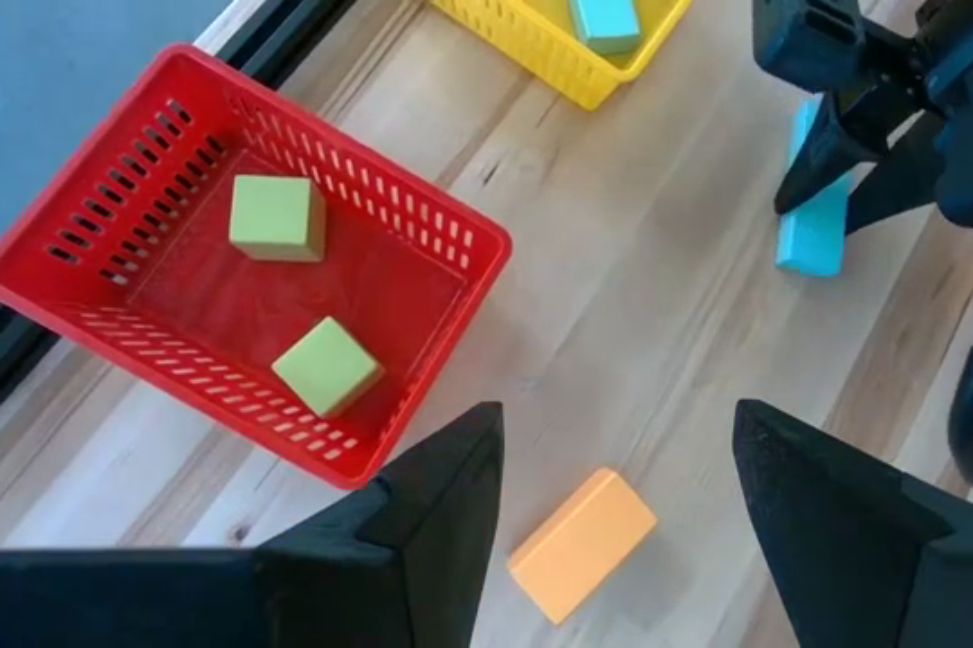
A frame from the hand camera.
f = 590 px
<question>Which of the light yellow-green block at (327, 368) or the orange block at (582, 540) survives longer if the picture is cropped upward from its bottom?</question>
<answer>the light yellow-green block</answer>
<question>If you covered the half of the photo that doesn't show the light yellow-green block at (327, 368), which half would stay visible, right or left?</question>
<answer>left</answer>
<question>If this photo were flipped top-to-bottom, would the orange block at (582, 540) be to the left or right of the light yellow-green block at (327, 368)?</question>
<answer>right</answer>
